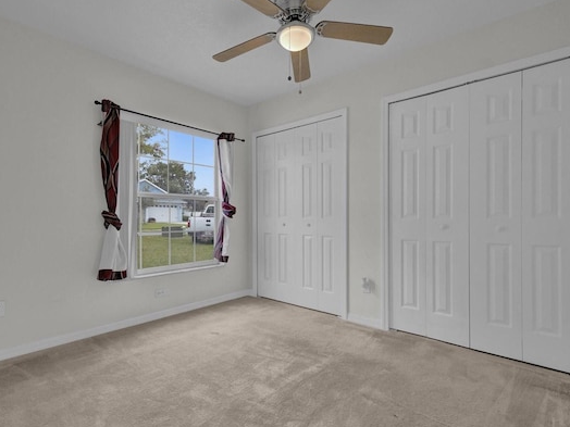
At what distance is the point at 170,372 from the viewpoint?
222cm

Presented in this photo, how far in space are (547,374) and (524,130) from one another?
5.87 ft

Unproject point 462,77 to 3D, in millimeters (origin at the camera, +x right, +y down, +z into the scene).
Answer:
(1512, -1163, 2816)

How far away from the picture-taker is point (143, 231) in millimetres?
3322

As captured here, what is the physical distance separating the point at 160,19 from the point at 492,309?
356cm

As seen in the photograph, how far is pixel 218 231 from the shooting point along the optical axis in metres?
4.09

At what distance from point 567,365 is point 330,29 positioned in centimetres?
288

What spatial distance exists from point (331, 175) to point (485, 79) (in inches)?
62.9

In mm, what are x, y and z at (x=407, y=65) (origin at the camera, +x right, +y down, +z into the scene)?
(1164, -1421, 3129)

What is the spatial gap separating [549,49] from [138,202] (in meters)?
3.79

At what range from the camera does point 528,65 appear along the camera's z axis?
254 centimetres

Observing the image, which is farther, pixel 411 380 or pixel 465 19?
pixel 465 19

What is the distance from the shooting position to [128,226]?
3.09 m

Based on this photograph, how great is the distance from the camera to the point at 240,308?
3.82 meters

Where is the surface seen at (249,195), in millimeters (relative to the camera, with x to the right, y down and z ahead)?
(-519, -259, 4435)

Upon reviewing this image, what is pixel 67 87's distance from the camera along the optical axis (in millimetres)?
2716

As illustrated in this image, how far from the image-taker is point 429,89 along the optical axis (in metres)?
2.98

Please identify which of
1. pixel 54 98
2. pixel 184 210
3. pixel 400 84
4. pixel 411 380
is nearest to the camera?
pixel 411 380

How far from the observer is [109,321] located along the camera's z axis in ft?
9.72

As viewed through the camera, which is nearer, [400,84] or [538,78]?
[538,78]

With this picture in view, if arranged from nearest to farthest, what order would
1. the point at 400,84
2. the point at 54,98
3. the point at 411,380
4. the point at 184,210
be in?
the point at 411,380
the point at 54,98
the point at 400,84
the point at 184,210

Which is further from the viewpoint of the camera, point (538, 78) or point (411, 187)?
point (411, 187)

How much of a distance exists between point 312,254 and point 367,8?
8.15 ft
